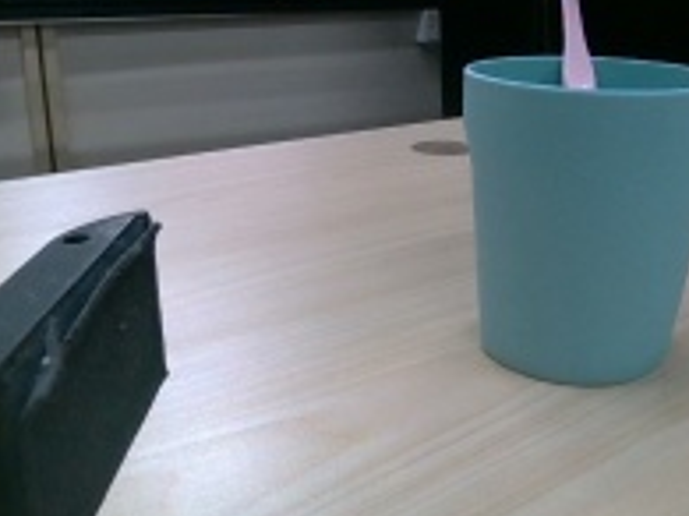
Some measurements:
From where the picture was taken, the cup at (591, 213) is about 9.1 in away.
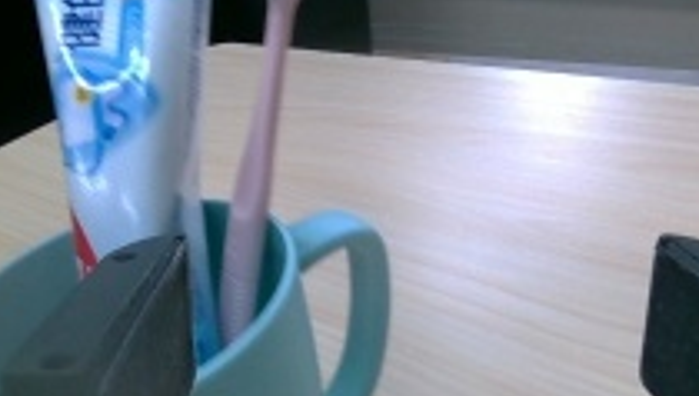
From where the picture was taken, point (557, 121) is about 17.1 in away.
